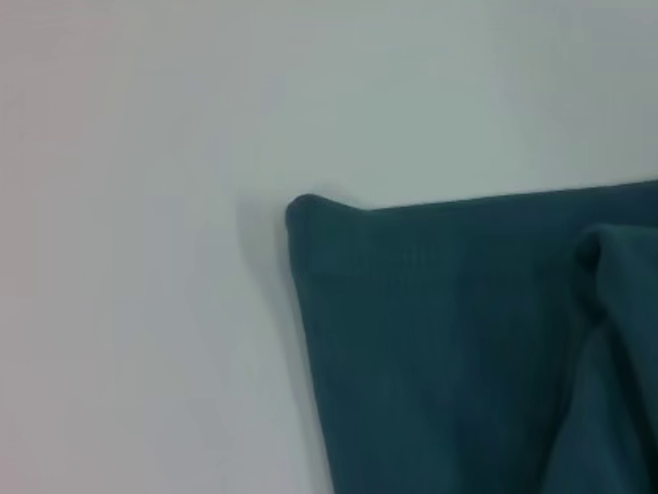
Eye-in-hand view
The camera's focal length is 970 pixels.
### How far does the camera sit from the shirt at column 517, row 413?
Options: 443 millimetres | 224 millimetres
224 millimetres

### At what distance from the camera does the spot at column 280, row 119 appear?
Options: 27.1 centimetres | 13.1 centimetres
27.1 centimetres

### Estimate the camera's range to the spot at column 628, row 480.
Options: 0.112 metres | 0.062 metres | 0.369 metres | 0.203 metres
0.203 metres

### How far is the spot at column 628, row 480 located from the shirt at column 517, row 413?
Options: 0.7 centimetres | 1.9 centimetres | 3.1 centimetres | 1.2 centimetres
3.1 centimetres

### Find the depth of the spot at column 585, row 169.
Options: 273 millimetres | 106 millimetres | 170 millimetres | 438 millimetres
273 millimetres

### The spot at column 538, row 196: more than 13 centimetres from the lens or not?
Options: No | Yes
Yes

